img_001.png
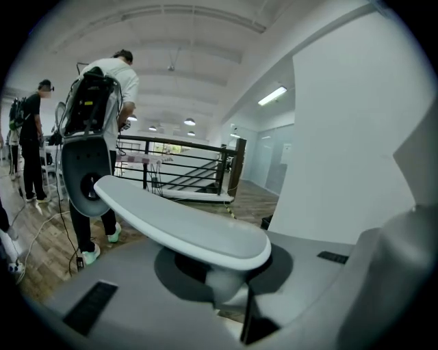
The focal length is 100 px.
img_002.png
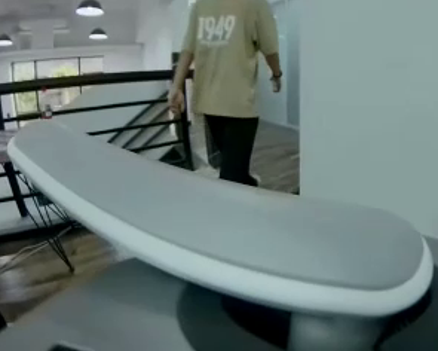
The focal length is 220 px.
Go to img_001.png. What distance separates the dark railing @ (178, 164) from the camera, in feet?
6.1 feet
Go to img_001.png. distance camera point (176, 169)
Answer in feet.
6.8 feet
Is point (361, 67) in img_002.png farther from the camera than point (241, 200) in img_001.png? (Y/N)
N
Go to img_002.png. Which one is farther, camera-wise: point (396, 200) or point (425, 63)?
Point (396, 200)
